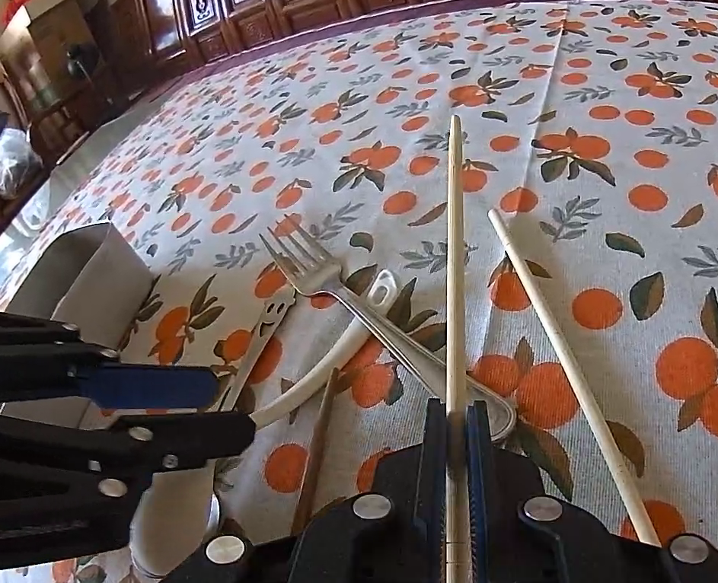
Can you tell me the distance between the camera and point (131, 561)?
0.586 ft

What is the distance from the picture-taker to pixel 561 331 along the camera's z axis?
17.1cm

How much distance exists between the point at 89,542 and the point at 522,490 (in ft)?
0.332

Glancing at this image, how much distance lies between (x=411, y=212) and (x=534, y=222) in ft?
0.233

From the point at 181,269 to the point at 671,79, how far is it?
1.276 ft

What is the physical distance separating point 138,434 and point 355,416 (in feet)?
0.293

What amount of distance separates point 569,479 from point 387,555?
0.093 m

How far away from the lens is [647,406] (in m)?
0.139

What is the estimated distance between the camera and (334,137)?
1.208 feet

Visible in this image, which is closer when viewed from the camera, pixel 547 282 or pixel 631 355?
pixel 631 355

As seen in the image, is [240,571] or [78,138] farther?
[78,138]

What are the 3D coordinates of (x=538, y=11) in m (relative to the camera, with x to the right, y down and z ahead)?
(0.194, -0.335, 0.452)

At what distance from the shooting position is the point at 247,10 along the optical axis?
1.362 meters

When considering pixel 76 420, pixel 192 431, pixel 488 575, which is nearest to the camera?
pixel 488 575

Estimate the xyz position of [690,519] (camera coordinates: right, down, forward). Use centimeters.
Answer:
(10.0, 7.3, 10.7)

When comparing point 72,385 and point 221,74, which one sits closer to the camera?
point 72,385

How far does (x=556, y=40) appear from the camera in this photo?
14.57 inches

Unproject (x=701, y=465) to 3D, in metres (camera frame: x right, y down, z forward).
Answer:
(0.109, 0.058, 0.116)

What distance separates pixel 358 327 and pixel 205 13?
1706 mm

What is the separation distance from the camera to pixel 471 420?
0.109 meters

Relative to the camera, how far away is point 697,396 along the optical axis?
0.430 feet

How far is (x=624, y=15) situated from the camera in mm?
379

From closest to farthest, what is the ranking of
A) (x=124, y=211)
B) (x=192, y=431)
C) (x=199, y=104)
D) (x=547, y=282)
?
(x=192, y=431) < (x=547, y=282) < (x=124, y=211) < (x=199, y=104)
